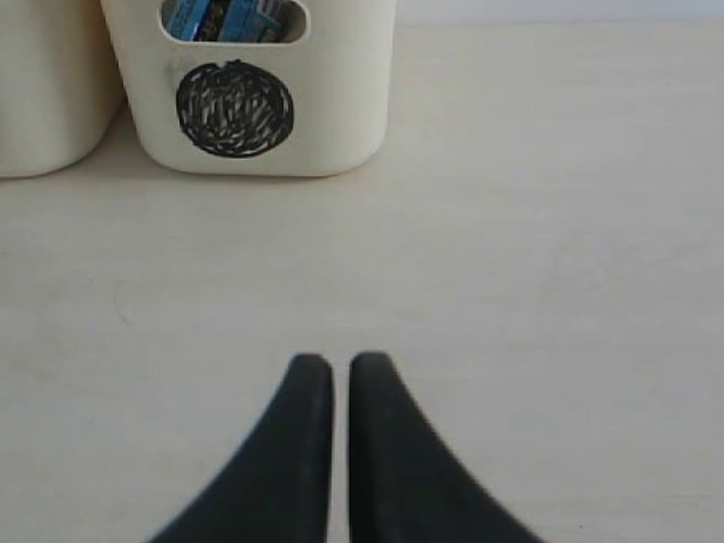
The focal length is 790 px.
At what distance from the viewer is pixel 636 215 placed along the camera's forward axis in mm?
448

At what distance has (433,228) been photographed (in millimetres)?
440

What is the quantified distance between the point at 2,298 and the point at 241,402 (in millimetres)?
144

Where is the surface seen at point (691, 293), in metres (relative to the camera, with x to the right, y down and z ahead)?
(0.163, 0.011, 0.398)

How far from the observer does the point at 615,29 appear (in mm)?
647

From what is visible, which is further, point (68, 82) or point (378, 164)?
point (378, 164)

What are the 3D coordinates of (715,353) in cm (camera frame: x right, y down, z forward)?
(16.0, 3.6, 36.8)

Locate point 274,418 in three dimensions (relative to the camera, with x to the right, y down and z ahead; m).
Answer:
(-0.010, 0.017, 0.096)

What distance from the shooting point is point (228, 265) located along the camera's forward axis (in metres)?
0.416

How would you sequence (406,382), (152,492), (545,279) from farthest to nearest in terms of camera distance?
1. (545,279)
2. (406,382)
3. (152,492)

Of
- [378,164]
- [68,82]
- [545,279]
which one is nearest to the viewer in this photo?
[545,279]

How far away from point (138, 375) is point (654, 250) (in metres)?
0.269

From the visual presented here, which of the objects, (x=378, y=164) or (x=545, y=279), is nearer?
(x=545, y=279)

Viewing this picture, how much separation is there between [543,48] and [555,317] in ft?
1.027

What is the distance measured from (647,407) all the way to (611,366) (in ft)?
0.083

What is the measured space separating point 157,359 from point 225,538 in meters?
0.304

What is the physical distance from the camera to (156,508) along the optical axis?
0.308m

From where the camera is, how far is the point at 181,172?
1.585 ft

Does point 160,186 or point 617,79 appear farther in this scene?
point 617,79

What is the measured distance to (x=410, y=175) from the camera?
1.575ft

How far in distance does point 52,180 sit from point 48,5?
11.0 cm

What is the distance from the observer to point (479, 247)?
426mm

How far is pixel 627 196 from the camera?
463 mm
